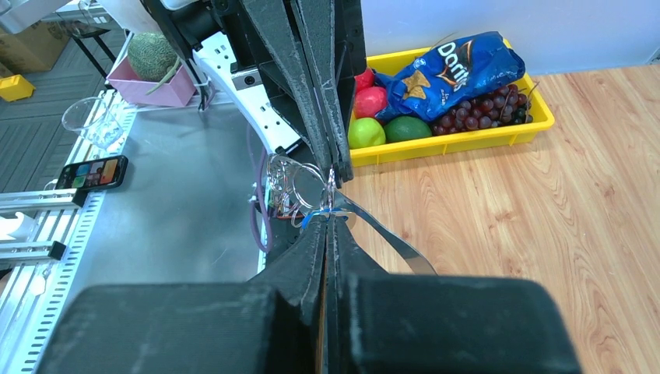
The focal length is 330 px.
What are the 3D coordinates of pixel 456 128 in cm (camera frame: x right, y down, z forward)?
(22.9, -9.9, 58.8)

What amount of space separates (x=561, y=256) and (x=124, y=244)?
741 millimetres

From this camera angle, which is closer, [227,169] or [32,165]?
[227,169]

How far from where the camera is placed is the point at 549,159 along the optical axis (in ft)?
1.963

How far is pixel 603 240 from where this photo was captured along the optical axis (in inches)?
20.24

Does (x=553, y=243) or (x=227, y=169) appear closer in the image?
(x=553, y=243)

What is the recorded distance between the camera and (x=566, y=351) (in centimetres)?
3.0

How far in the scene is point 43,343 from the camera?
1.745ft

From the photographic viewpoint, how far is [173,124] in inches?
29.72

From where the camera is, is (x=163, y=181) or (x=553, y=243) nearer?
(x=553, y=243)

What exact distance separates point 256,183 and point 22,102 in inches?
97.67

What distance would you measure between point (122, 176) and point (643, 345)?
903 mm

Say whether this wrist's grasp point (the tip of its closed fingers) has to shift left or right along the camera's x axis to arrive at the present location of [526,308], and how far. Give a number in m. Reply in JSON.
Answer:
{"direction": "right", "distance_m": 0.025}

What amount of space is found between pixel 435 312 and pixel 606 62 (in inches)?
38.59

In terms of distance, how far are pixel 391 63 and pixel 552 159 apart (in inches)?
14.34

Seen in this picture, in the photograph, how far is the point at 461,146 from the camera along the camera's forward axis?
0.613m

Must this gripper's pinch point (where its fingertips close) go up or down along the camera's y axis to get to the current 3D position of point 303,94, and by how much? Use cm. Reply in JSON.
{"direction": "up", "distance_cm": 5.5}

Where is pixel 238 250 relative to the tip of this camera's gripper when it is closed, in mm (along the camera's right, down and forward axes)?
(-146, 95, 427)

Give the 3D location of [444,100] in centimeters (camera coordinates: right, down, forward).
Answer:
(21.6, -15.6, 61.3)

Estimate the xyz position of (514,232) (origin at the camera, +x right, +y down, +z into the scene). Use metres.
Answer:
(0.304, 0.077, 0.538)

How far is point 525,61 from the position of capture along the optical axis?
0.740 meters

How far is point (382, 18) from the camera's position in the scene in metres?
0.662

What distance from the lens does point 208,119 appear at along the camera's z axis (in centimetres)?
75.0

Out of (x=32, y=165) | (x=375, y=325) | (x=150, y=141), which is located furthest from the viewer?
(x=32, y=165)

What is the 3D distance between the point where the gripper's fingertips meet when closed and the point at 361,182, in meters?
0.476

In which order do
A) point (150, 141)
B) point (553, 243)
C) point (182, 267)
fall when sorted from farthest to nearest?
1. point (150, 141)
2. point (182, 267)
3. point (553, 243)

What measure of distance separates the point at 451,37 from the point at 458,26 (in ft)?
0.084
